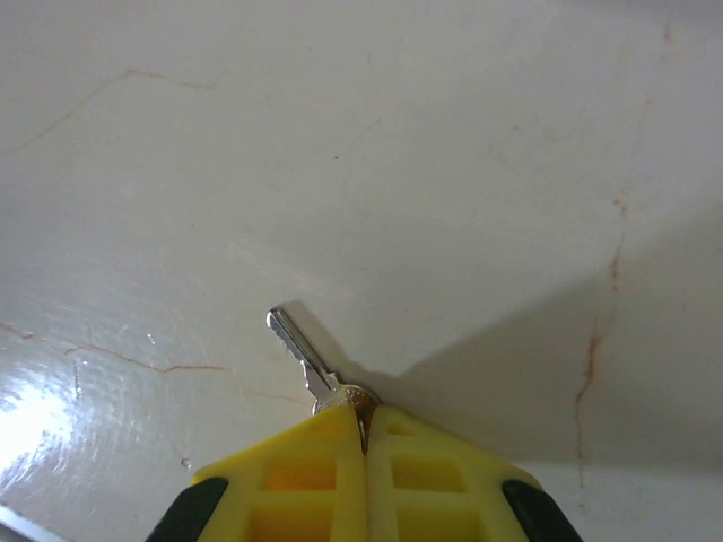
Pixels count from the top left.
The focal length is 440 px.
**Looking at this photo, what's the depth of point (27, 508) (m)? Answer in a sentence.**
From where the picture was taken, point (27, 508) is about 0.141 m away.

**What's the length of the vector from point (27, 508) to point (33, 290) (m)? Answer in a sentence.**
The distance separating point (27, 508) and point (33, 290) is roughly 0.080 m.

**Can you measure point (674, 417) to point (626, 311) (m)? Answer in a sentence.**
In the real scene, point (674, 417) and point (626, 311) are separated by 0.021 m, point to point.

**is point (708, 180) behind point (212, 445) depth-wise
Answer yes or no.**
No.

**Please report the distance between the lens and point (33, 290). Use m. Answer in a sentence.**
From the viewpoint of this photo, point (33, 290) is 0.113 m away.

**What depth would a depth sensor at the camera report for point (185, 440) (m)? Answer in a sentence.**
Measured from the camera, point (185, 440) is 0.112 m away.

